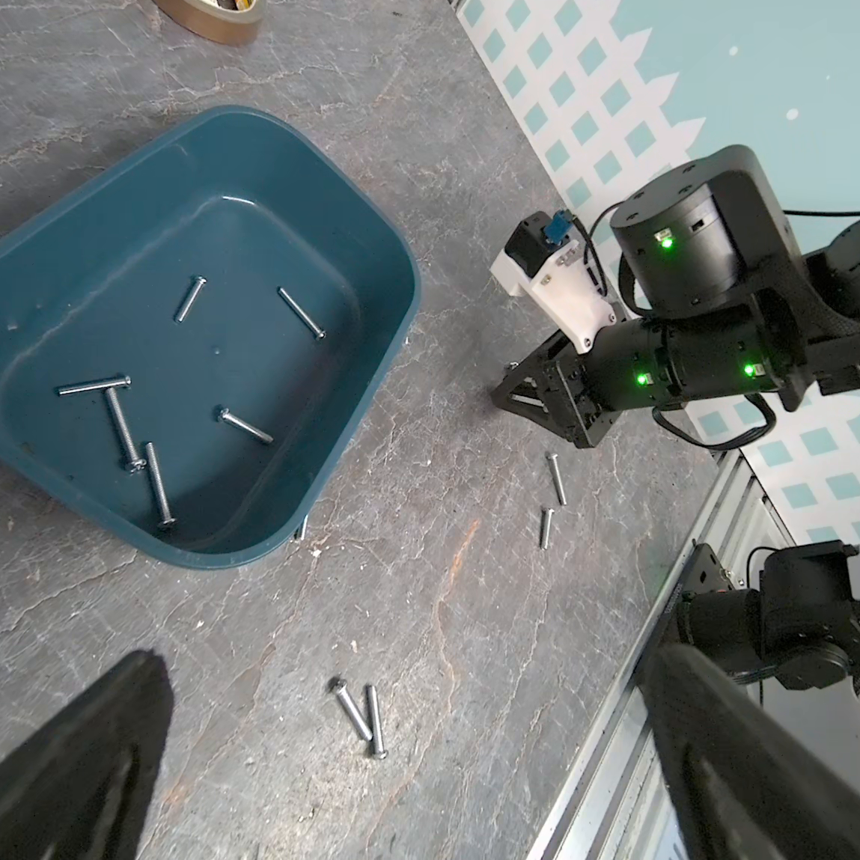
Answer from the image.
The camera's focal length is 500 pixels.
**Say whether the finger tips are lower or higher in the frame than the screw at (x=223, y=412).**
Lower

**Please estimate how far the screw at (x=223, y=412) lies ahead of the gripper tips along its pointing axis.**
~19.3 centimetres

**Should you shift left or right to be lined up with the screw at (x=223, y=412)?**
Left

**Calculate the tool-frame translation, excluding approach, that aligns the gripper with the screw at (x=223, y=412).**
Left 10.3 centimetres / down 5.0 centimetres

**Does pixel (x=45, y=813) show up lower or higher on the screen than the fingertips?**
Lower

